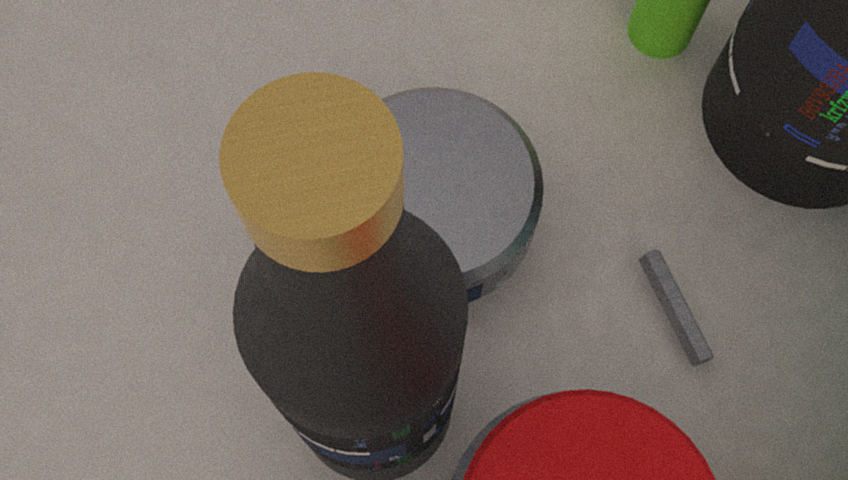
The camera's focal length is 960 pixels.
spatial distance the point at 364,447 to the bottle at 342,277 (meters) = 0.110
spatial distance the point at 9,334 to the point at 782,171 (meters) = 0.314
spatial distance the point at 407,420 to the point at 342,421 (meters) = 0.023
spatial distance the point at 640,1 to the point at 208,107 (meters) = 0.190
